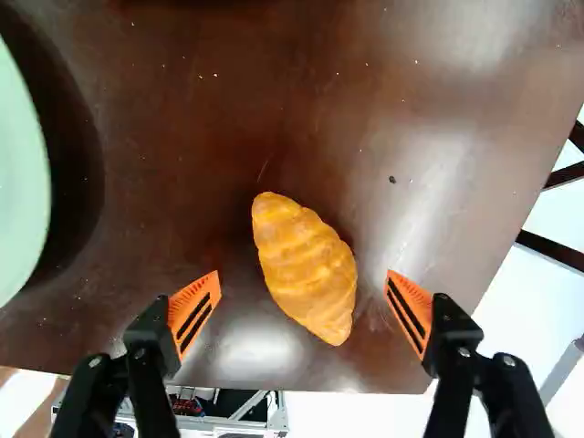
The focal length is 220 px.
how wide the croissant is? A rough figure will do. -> 6 cm wide.
